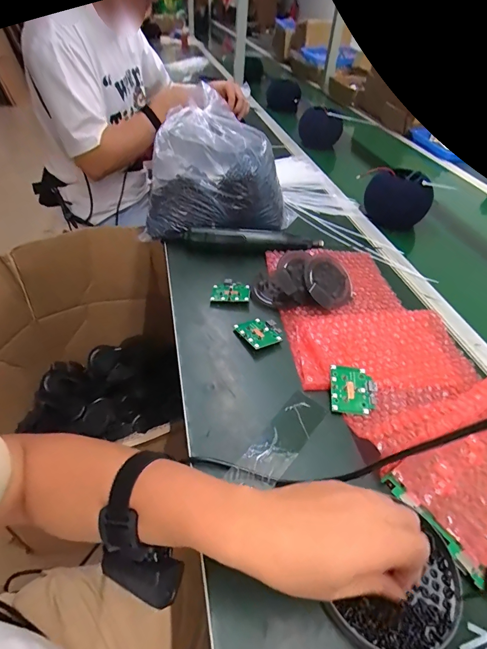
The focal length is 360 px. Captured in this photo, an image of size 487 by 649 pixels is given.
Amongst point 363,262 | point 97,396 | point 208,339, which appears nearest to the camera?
point 208,339

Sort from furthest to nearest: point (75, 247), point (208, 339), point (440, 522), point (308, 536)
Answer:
point (75, 247), point (208, 339), point (440, 522), point (308, 536)

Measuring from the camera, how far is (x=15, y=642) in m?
0.31

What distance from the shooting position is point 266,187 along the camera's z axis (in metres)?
0.64

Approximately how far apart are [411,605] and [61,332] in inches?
40.54

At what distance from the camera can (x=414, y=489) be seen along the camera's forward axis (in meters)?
0.35

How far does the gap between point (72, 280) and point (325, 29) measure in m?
2.25

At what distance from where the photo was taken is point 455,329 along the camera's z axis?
546mm

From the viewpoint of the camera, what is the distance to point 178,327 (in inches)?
19.88

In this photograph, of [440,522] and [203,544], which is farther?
[440,522]

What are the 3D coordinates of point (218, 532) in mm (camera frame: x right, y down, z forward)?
(-17, 141, 245)

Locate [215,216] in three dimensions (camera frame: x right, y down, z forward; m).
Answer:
(-0.050, -0.191, 0.643)

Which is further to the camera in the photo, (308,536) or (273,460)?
(273,460)

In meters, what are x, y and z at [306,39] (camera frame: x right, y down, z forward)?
(0.377, -1.703, 2.169)

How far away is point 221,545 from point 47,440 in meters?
0.21

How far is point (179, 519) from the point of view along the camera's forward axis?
257 millimetres

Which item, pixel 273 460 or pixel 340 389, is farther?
pixel 340 389

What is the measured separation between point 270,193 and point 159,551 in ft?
1.87

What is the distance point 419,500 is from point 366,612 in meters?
0.11

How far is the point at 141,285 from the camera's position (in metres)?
1.04

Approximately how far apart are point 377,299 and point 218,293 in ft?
0.84

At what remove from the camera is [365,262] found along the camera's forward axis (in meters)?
0.66

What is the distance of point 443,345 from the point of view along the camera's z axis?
0.49m
